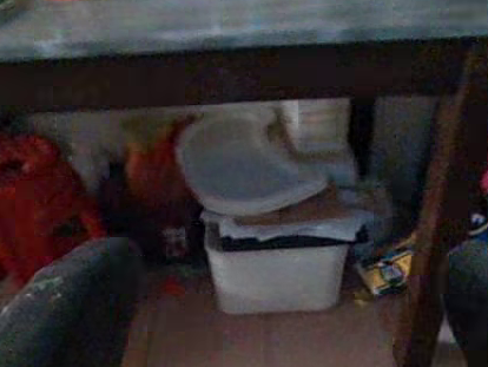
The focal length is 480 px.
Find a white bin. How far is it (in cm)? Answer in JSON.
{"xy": [275, 279], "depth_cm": 106.0}
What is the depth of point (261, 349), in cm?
105.5
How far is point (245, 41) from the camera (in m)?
0.558
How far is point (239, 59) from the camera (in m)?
0.586
